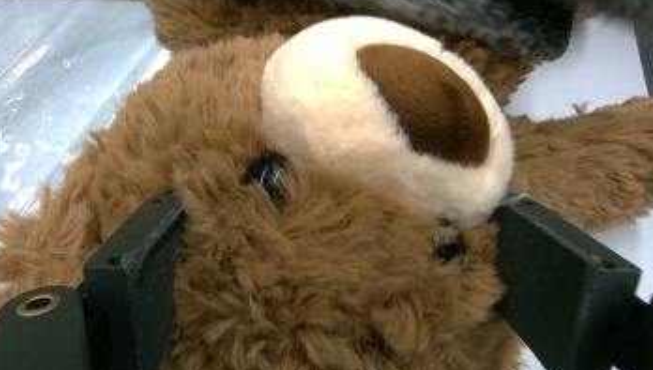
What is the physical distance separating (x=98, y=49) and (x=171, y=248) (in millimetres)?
269

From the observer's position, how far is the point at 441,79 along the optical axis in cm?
8.4

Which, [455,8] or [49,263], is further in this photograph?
[455,8]

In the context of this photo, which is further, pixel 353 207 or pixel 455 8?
pixel 455 8

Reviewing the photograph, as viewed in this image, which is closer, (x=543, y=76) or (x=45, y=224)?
(x=45, y=224)

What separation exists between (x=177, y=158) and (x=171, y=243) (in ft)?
0.069

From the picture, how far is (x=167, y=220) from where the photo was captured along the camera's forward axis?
7.6 cm

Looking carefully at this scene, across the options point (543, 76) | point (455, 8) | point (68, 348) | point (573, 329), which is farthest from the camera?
point (543, 76)

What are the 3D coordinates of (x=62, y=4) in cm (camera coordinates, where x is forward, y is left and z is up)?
(31.8, 21.6, 14.8)

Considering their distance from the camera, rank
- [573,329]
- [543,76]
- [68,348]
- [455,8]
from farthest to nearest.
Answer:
1. [543,76]
2. [455,8]
3. [573,329]
4. [68,348]

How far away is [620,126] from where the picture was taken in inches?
5.64

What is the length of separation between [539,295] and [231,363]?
0.060 metres

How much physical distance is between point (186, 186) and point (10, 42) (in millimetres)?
318

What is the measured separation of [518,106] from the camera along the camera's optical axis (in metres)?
0.227

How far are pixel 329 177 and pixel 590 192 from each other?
10.4 cm

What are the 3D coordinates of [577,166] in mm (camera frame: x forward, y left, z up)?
(142, -84, 6)

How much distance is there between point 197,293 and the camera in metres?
0.079

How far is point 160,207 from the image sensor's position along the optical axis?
8.2 cm

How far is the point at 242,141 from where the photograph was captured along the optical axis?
8.6cm

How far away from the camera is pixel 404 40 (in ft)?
0.297

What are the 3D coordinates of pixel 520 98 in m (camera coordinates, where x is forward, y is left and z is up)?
(0.230, -0.106, 0.047)

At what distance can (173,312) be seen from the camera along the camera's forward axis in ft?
0.256

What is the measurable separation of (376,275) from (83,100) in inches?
9.93
